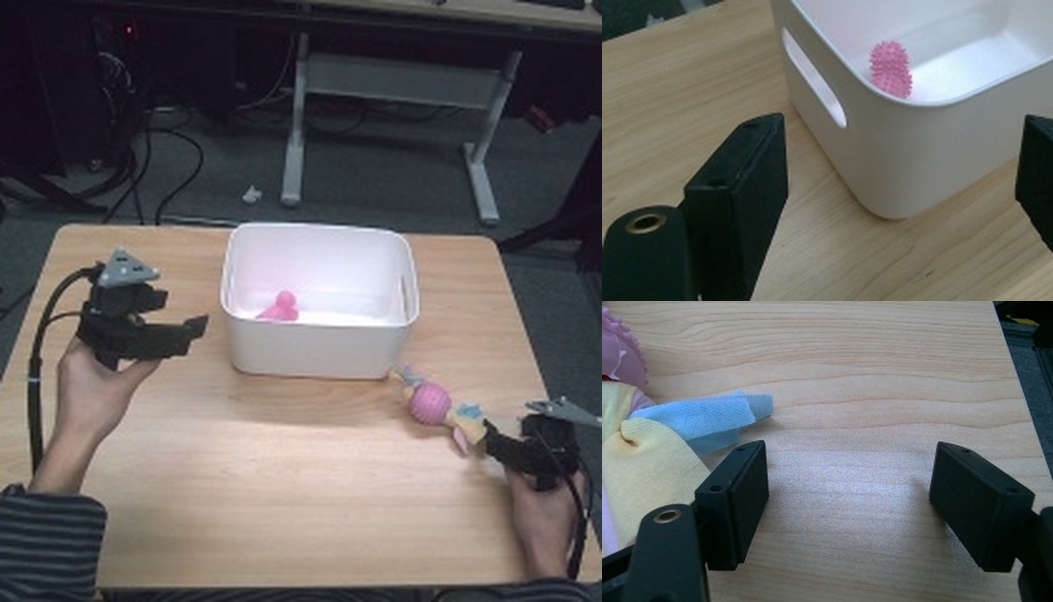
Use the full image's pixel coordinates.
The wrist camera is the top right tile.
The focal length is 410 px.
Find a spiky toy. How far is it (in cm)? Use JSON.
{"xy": [890, 70], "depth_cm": 32.6}
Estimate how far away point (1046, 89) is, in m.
0.23
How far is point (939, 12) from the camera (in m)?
0.42
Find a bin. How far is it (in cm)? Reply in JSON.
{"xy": [935, 149], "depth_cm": 21.7}
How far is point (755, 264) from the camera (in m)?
0.08
